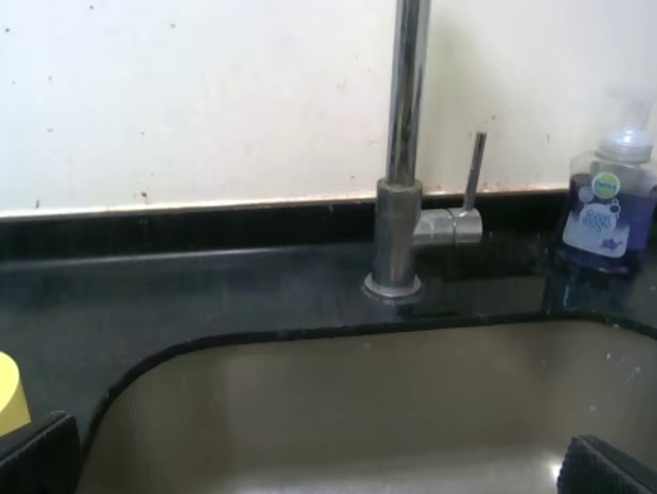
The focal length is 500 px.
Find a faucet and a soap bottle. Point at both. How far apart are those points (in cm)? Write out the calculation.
Faucet: pixel (411, 228), depth ≈ 41.2 cm
Soap bottle: pixel (619, 181), depth ≈ 44.5 cm
Offset in the image plane ≈ 20.1 cm
Depth offset = 44.5 - 41.2 = 3.3 cm
Total distance = √(offset in the image plane² + depth offset²) = √(20.1² + 3.3²) = 20.4 cm
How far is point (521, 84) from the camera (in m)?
0.48
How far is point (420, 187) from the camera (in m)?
0.40
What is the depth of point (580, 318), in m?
0.42
